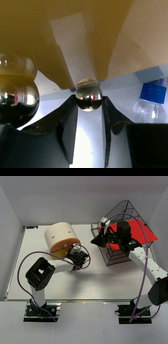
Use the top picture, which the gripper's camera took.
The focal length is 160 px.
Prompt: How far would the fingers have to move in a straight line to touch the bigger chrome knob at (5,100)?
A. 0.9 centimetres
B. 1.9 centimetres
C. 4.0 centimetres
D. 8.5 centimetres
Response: D

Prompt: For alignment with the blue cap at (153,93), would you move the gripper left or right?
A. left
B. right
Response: B

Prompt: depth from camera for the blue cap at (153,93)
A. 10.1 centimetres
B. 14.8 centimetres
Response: B

